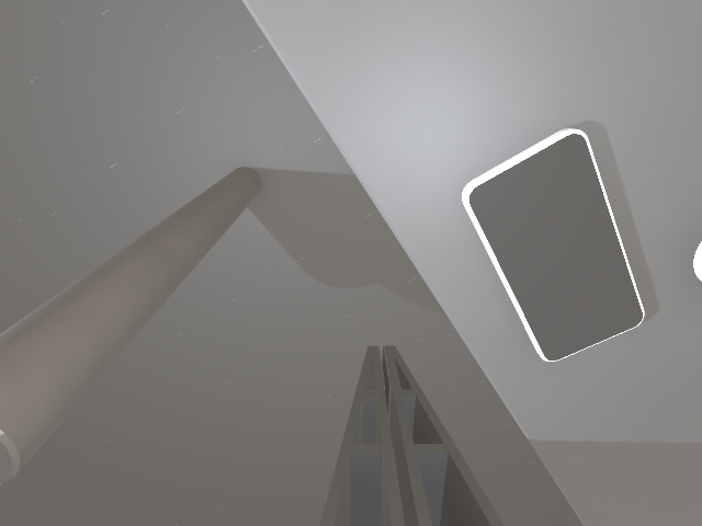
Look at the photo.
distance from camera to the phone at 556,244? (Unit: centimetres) Looking through the camera, the phone at 556,244 is about 21.5 cm away.
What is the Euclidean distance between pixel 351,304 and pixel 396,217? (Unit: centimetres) The estimated distance from pixel 396,217 to pixel 351,304 is 100.5 cm.
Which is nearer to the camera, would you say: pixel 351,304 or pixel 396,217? Pixel 351,304 and pixel 396,217 differ in depth, and the closer of them is pixel 396,217.
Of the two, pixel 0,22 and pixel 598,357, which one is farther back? Of pixel 0,22 and pixel 598,357, the camera is farther from pixel 0,22.
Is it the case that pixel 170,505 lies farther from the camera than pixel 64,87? yes
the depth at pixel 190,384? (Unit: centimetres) Relative to the camera, pixel 190,384 sits at a depth of 134.5 cm.
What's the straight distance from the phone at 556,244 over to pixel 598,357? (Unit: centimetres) The straight-line distance between the phone at 556,244 and pixel 598,357 is 10.4 cm.
